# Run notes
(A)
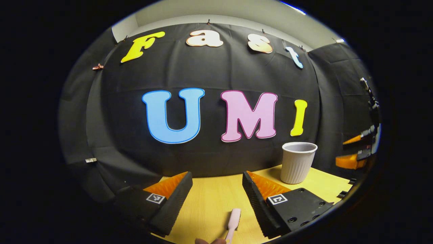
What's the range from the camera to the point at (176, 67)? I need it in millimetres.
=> 518
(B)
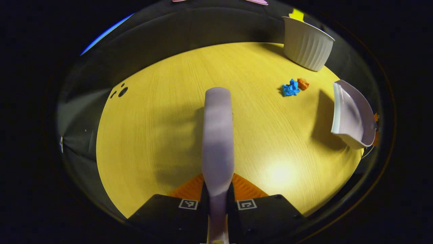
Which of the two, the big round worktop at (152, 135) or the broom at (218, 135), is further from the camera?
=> big round worktop
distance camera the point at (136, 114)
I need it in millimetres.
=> 231
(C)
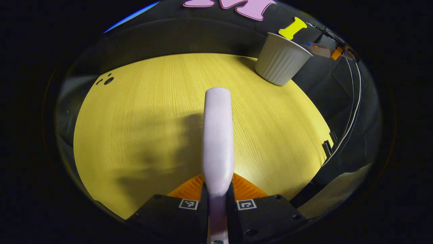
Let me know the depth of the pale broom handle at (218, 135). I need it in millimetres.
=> 110
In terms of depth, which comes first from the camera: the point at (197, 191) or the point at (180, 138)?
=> point at (197, 191)
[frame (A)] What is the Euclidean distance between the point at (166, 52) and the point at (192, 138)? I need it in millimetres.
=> 644
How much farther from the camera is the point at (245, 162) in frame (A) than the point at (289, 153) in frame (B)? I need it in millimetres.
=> 511
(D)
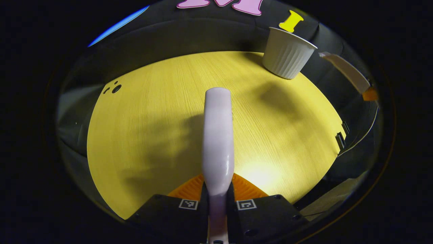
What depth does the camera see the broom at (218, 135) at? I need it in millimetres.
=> 103
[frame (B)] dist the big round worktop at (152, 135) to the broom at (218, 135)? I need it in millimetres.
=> 164
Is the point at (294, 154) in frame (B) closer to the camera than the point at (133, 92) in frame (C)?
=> yes
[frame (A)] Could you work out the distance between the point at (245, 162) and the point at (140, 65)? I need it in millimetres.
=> 1018
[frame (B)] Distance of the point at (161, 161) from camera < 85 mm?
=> no
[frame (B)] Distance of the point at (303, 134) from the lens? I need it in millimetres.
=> 163
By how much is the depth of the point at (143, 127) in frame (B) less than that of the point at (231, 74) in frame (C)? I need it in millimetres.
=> 99
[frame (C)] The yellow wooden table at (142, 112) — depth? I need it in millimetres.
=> 198
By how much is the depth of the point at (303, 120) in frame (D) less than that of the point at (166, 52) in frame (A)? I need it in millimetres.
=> 261
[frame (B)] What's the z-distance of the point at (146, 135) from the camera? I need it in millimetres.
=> 199
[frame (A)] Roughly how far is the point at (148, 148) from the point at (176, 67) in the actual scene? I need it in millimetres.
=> 571
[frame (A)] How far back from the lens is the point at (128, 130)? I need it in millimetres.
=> 512
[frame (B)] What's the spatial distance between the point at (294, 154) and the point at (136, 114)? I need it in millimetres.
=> 378
